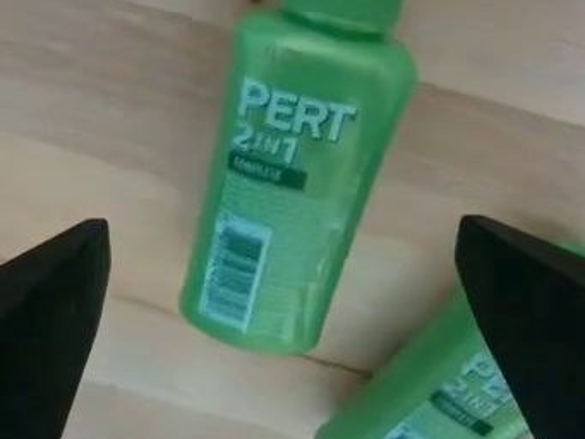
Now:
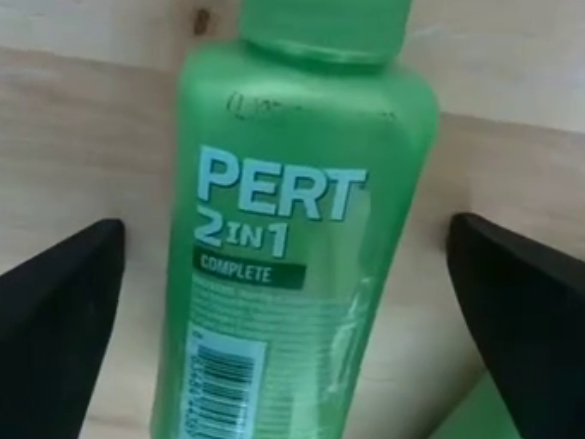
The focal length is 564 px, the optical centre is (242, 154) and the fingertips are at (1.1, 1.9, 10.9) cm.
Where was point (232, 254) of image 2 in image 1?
[256, 158]
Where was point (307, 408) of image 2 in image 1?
[297, 286]
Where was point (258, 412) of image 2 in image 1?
[260, 285]
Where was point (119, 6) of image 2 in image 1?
out of view
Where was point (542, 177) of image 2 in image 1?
[503, 145]
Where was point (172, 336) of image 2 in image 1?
[205, 223]
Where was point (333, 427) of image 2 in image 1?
[310, 309]
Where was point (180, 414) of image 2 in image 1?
[204, 283]
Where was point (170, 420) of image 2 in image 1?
[191, 286]
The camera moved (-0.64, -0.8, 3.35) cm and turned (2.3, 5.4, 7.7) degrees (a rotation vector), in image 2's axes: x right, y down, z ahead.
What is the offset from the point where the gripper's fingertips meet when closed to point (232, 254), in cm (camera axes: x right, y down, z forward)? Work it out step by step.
Match in image 1: (256, 158)
Lens distortion: small
Without the rotation = (256, 158) rotated by (-2.3, -5.4, -7.7) degrees = (205, 182)
Parallax in y = 182 - 254 = -72 px
Pixels from centre = 182 - 154 = 28 px
Depth = (focal length × move down - pixels from centre × move ahead) / parallax = (564 × (-0.8) - 28 × 3.35) / (-72) = (-451.2 - 93.8) / (-72) = -545 / (-72) = 7.6 cm
Right of the camera = (x - centre x) × depth / focal length = (232 - 242) × 7.6 / 564 = -0.1 cm
Down from the camera = (y - centre y) × depth / focal length = (254 - 154) × 7.6 / 564 = 1.3 cm
Offset = (right, down, depth) - fingertips = (-0.1, 1.3, 7.6) - (1.1, 1.9, 10.9) = (-1.2, -0.6, -3.3) cm
Between the fingers? maybe
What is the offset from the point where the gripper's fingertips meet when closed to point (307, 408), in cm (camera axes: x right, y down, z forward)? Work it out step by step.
Match in image 1: (297, 286)
Lens distortion: small
Without the rotation = (297, 286) rotated by (-2.3, -5.4, -7.7) degrees = (263, 304)
Parallax in y = 304 - 408 = -104 px
Pixels from centre = 304 - 154 = 150 px
Depth = (focal length × move down - pixels from centre × move ahead) / parallax = (564 × (-0.8) - 150 × 3.35) / (-104) = (-451.2 - 502.5) / (-104) = -953.7 / (-104) = 9.2 cm
Right of the camera = (x - centre x) × depth / focal length = (307 - 242) × 9.2 / 564 = 1.1 cm
Down from the camera = (y - centre y) × depth / focal length = (408 - 154) × 9.2 / 564 = 4.1 cm
Offset = (right, down, depth) - fingertips = (1.1, 4.1, 9.2) - (1.1, 1.9, 10.9) = (0.0, 2.2, -1.7) cm
Between the fingers? maybe
